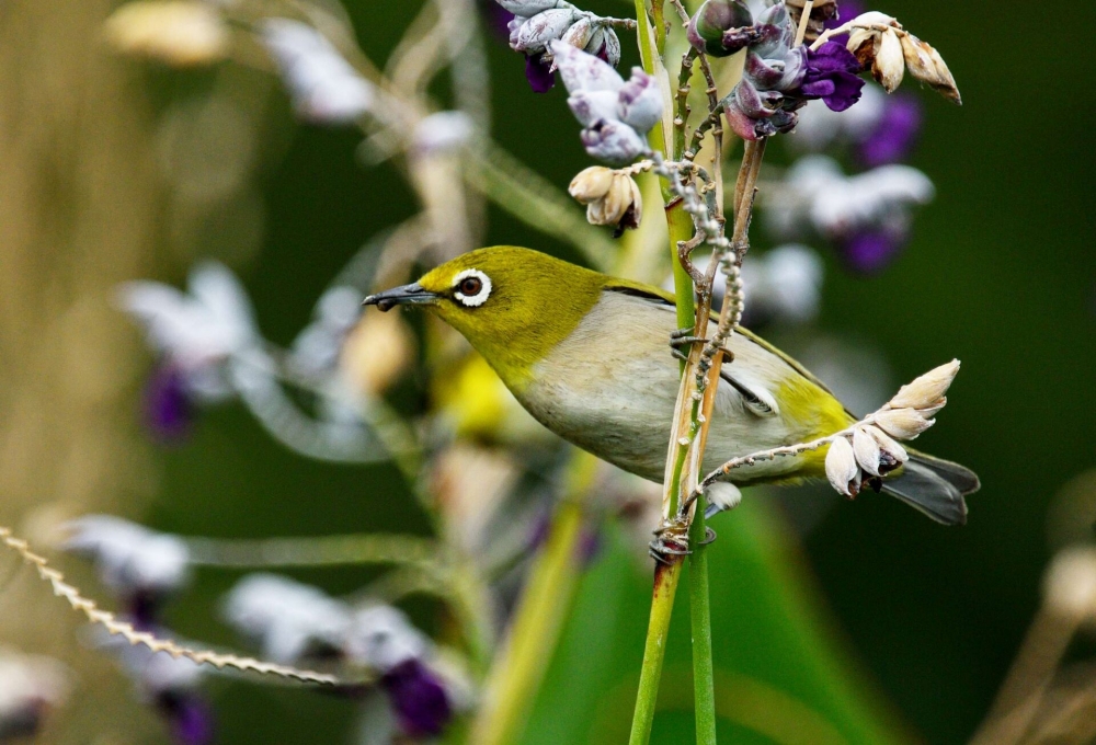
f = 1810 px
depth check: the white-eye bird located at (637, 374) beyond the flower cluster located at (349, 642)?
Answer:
Nope
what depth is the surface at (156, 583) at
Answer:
38.9cm
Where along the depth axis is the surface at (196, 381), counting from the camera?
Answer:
42.6cm
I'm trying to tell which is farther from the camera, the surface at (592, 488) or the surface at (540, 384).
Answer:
The surface at (592, 488)
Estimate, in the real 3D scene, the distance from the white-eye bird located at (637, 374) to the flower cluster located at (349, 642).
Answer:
9.5cm
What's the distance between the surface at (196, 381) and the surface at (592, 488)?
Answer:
9.8cm
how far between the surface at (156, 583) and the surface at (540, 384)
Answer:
10.7cm
